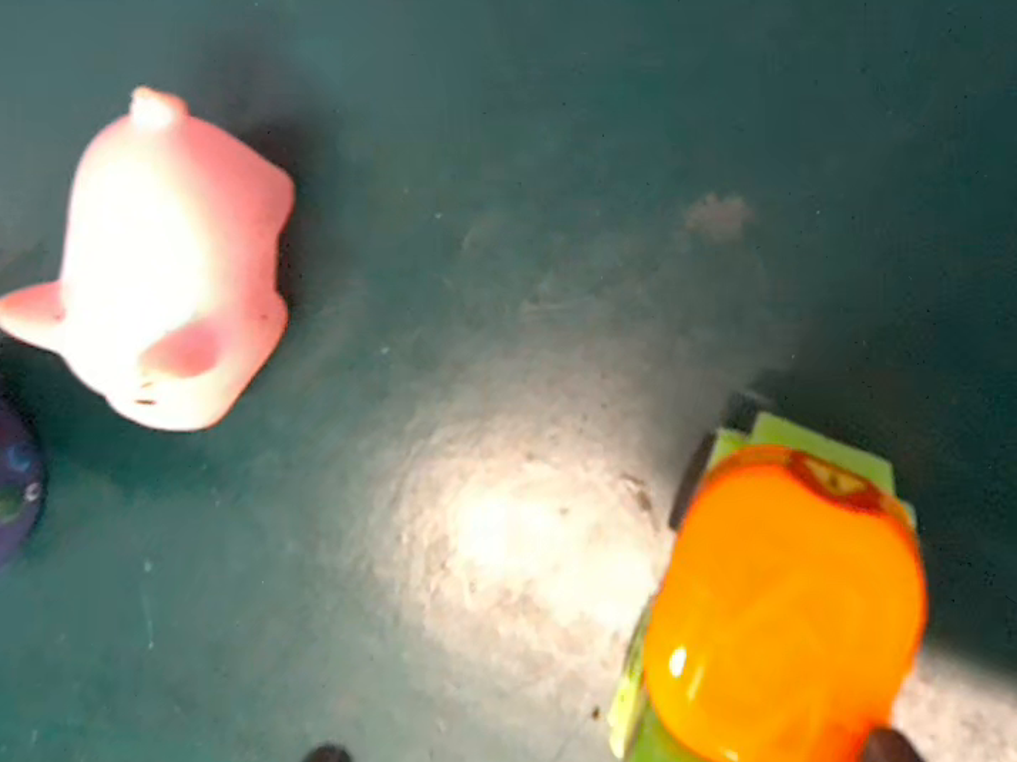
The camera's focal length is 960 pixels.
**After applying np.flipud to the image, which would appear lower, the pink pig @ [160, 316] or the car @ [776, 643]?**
the pink pig

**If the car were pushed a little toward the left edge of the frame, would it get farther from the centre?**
no

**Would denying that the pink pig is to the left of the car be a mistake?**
yes

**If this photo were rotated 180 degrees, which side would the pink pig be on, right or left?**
right

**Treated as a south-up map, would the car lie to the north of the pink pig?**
yes

